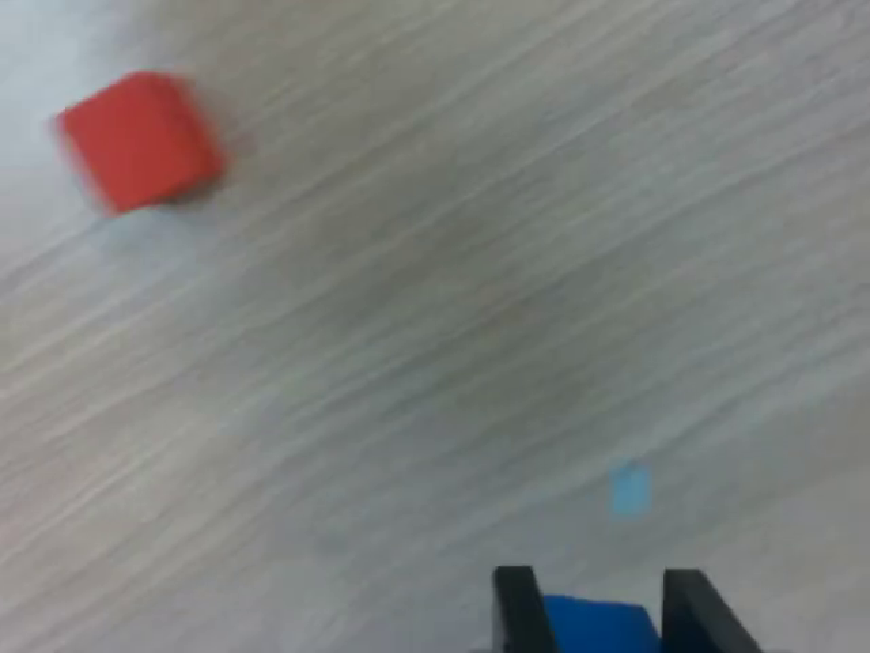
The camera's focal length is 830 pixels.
A grasp on the red cube requires a jaw opening of about 32 millimetres.
